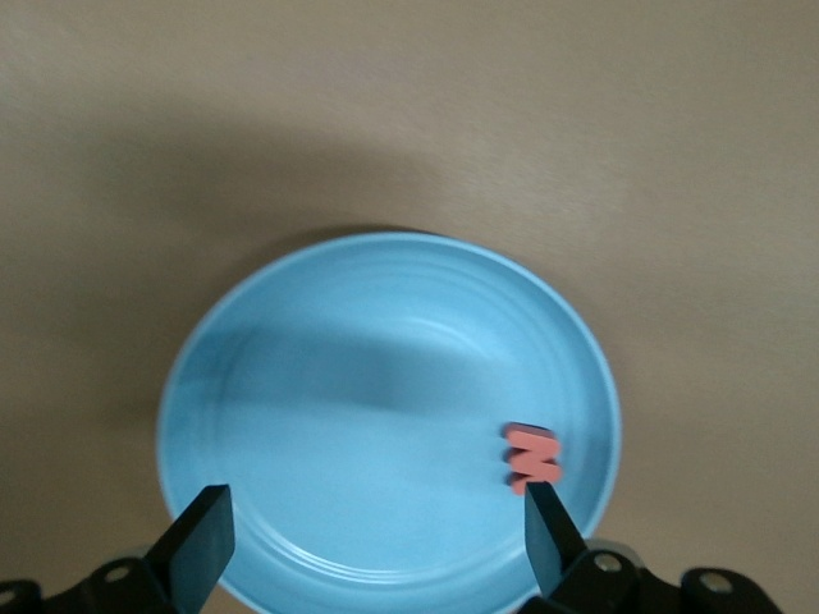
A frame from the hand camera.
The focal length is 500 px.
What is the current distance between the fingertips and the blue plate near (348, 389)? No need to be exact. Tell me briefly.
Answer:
About 7 centimeters from the blue plate near (348, 389).
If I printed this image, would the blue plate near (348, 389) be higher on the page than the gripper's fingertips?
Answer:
Yes.
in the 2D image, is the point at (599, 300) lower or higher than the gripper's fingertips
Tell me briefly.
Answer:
The point at (599, 300) is higher in the 2D image.
